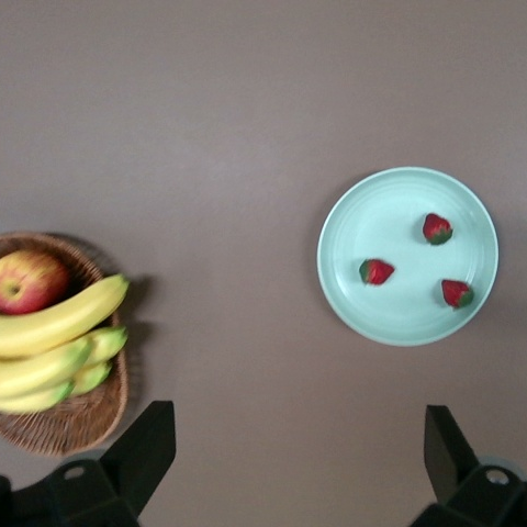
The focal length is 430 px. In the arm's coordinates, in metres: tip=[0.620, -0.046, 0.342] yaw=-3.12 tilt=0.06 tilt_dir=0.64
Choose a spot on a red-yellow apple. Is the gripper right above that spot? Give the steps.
Red-yellow apple: at (22, 279)
Where the gripper would land: (332, 287)
Offset right in the picture ≈ -0.330 m
Offset up in the picture ≈ 0.020 m
Picture right, in the arm's axes = (cos(yaw), sin(yaw)) = (cos(-3.12), sin(-3.12)) = (-1.000, -0.022)
Picture up, in the arm's axes = (-sin(yaw), cos(yaw)) = (0.022, -1.000)
Move = offset right × picture right + offset up × picture up = -0.330 × (-1.000, -0.022) + 0.020 × (0.022, -1.000) = (0.330, -0.013) m
Target = tip + move = (0.620, -0.046) + (0.330, -0.013) = (0.950, -0.059) m
Length of the move = √(0.330² + (-0.013)²) = 0.330 m
Lined up (within 0.02 m)? 0.330 ≥ 0.02, so no
